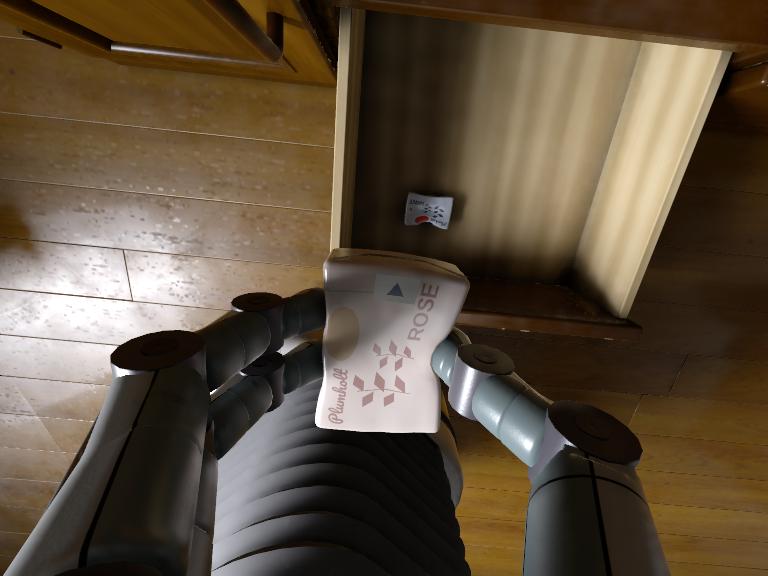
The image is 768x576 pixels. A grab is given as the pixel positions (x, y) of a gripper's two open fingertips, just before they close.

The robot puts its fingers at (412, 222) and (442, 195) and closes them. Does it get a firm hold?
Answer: No

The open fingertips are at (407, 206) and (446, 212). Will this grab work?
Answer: No

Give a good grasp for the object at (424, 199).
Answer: [[424, 228], [430, 188]]

